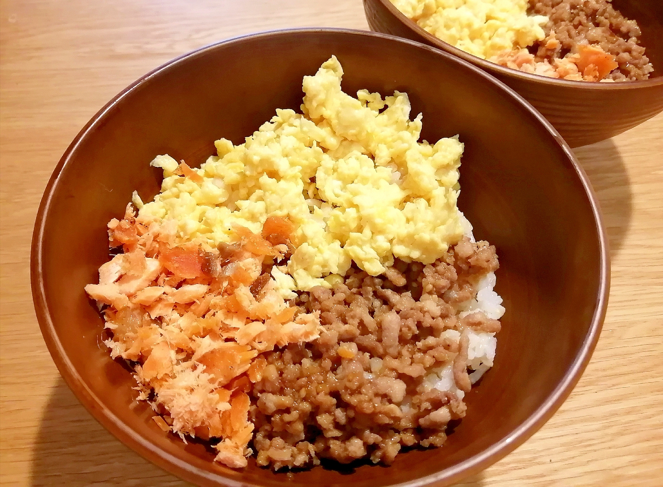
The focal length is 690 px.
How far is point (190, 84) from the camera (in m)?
0.202
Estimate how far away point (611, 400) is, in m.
0.206
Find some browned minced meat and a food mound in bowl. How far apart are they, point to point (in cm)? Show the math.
Browned minced meat: at (372, 365), depth ≈ 18.4 cm
Food mound in bowl: at (307, 288), depth ≈ 19.2 cm
Difference across the image ≈ 2.6 cm
Depth difference = 19.2 - 18.4 = 0.8 cm
Distance = √(difference across the image² + depth difference²) = √(2.6² + 0.8²) = 2.7 cm
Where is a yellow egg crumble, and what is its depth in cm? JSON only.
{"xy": [325, 185], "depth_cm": 20.3}
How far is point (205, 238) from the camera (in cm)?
20.0
